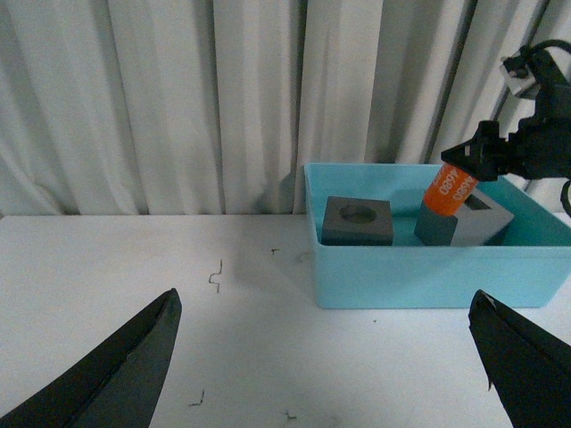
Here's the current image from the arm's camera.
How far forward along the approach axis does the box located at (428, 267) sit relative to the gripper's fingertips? The box located at (428, 267) is 24 cm ahead.
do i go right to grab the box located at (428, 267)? yes
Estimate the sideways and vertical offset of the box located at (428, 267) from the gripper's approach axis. Move the gripper 15 cm right and 18 cm down.
